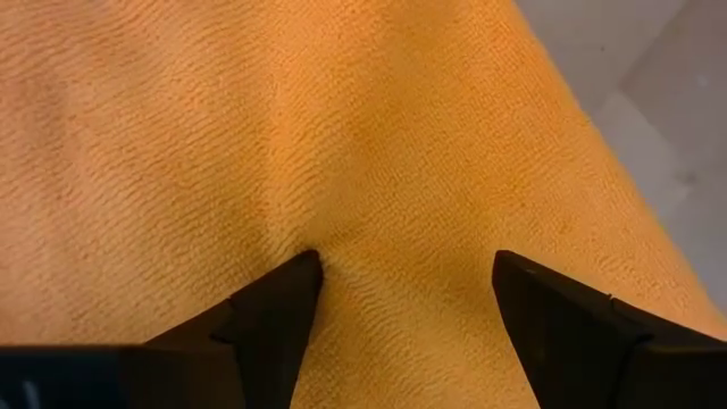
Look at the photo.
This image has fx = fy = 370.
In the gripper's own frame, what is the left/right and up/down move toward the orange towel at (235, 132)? 4.6 centimetres left, then 4.0 centimetres up.
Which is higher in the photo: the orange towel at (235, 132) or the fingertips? The orange towel at (235, 132).
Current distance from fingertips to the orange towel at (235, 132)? 6.2 centimetres.
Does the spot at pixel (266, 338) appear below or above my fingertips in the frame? Below.
